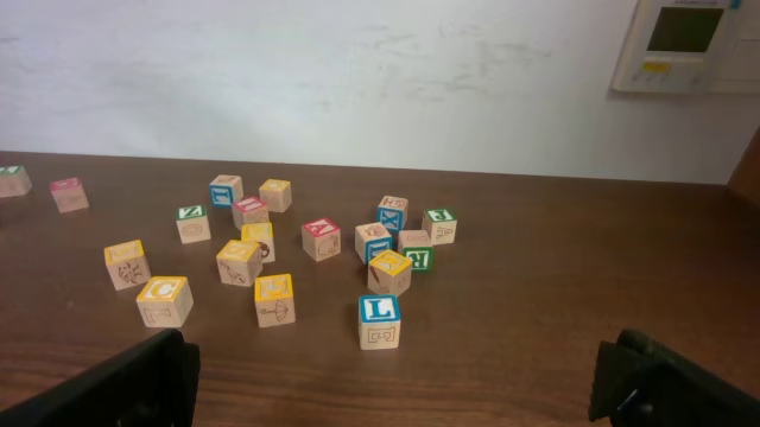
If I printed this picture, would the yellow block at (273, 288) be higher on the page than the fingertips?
yes
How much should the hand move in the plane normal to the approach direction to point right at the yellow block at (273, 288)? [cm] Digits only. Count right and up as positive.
[-8.8, -12.2]
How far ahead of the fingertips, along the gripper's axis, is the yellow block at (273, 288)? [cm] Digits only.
19.6
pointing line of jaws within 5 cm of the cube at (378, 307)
no
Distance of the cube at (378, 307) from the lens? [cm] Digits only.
30.9
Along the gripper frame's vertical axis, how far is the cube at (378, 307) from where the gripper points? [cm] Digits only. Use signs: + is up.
-12.6
